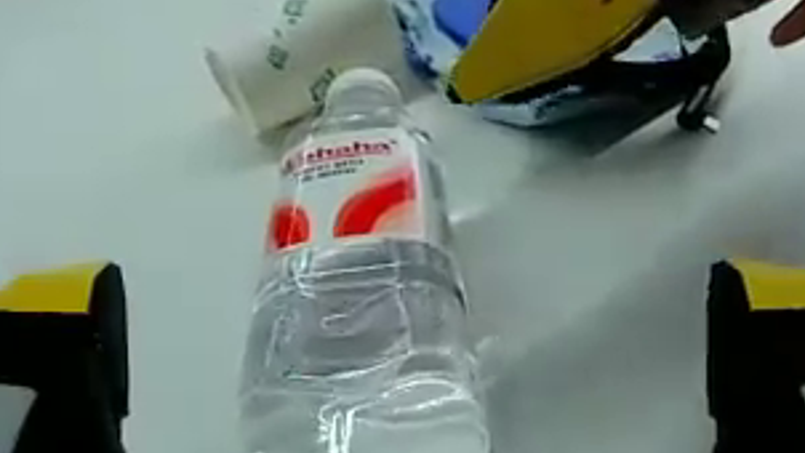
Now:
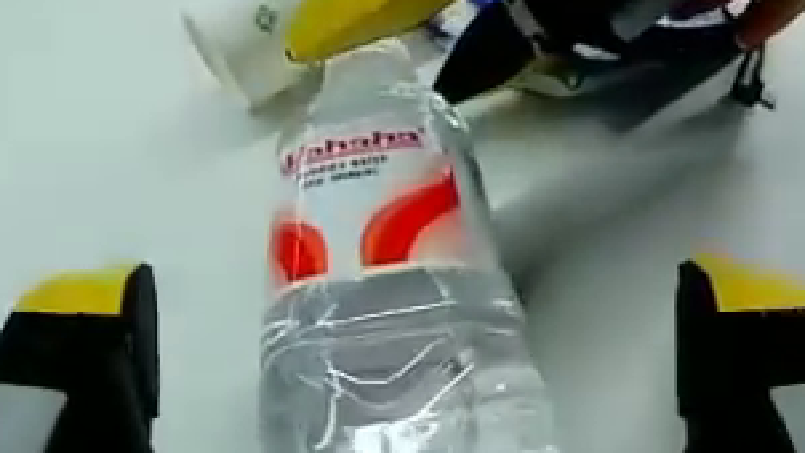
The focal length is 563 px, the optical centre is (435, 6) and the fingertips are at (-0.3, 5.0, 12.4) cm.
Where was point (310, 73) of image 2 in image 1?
[314, 105]
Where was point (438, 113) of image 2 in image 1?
[409, 131]
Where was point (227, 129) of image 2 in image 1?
[238, 152]
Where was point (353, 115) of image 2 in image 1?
[342, 130]
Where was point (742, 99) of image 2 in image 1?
[689, 126]
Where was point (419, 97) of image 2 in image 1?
[396, 118]
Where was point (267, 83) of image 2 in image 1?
[276, 114]
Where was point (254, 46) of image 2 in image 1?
[267, 81]
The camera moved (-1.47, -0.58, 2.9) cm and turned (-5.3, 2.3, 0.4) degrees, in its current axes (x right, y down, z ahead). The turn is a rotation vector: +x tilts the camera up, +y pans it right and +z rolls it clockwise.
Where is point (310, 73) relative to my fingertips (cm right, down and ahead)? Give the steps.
In image 1: (314, 105)
Lens distortion: small
With the camera's turn undone = (314, 105) rotated by (5.3, -2.3, -0.4) degrees = (292, 54)
Parallax in y = 54 - 73 = -19 px
Pixels from centre = 54 - 6 = 48 px
Depth = (focal length * move down - pixels from centre * move ahead) / parallax = (563 * (-0.58) - 48 * 2.9) / (-19) = (-326.54 - 139.2) / (-19) = -465.74 / (-19) = 24.5 cm
Right of the camera = (x - centre x) * depth / focal length = (310 - 435) * 24.5 / 563 = -5.4 cm
Down from the camera = (y - centre y) * depth / focal length = (73 - 6) * 24.5 / 563 = 2.9 cm
From the fingertips = (right, down, depth) - fingertips = (-5.4, 2.9, 24.5) - (-0.3, 5.0, 12.4) = (-5.1, -2.1, 12.1) cm
Between the fingers? no
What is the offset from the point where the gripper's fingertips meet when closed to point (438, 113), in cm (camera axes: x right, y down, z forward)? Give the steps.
In image 1: (409, 131)
Lens distortion: small
With the camera's turn undone = (409, 131) rotated by (5.3, -2.3, -0.4) degrees = (388, 78)
Parallax in x = 388 - 438 = -50 px
Pixels from centre = 388 - 435 = -47 px
Depth = (focal length * move right - pixels from centre * move ahead) / parallax = (563 * (-1.47) - (-47) * 2.9) / (-50) = (-827.61 - (-136.3)) / (-50) = -691.31 / (-50) = 13.8 cm
Right of the camera = (x - centre x) * depth / focal length = (438 - 435) * 13.8 / 563 = 0.1 cm
Down from the camera = (y - centre y) * depth / focal length = (113 - 6) * 13.8 / 563 = 2.6 cm
From the fingertips = (right, down, depth) - fingertips = (0.1, 2.6, 13.8) - (-0.3, 5.0, 12.4) = (0.4, -2.4, 1.4) cm
Between the fingers? no
